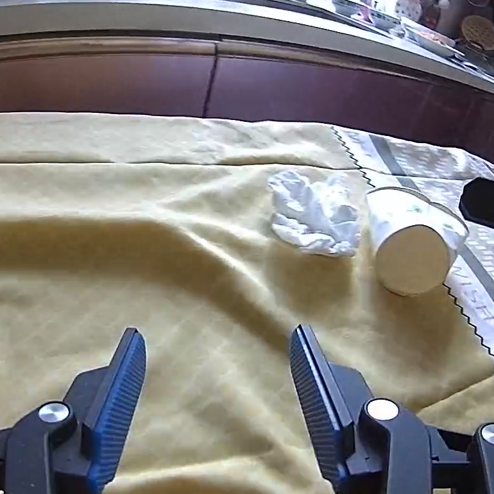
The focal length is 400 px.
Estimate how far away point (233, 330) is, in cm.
20.0
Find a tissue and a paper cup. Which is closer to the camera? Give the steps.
Tissue: at (314, 213), depth ~ 27.4 cm
Paper cup: at (417, 236), depth ~ 22.7 cm
Depths: 22.7 < 27.4
Answer: paper cup
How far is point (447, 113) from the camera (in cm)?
106.7
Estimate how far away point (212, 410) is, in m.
0.16
